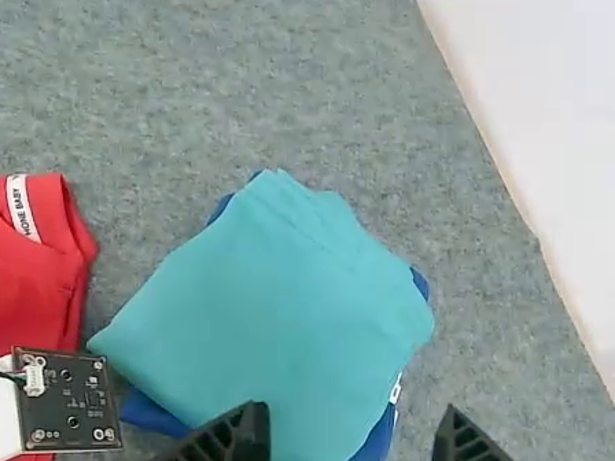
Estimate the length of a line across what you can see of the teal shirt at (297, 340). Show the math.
Actual span ~ 14.0 cm
Endpoints: (181, 245), (382, 409)
Span in the image = sqrt((382 - 181)**2 + (409 - 245)**2) = 259 px
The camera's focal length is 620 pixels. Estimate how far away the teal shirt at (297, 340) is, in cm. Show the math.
Distance from the camera = focal length * actual span / span in the image = 620 * 14.0 / 259 = 33.5 cm
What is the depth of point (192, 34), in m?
0.480
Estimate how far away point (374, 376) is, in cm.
33.7
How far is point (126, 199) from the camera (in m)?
0.397
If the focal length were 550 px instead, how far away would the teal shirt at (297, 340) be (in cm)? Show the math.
Distance from the camera = focal length * actual span / span in the image = 550 * 14.0 / 259 = 29.7 cm
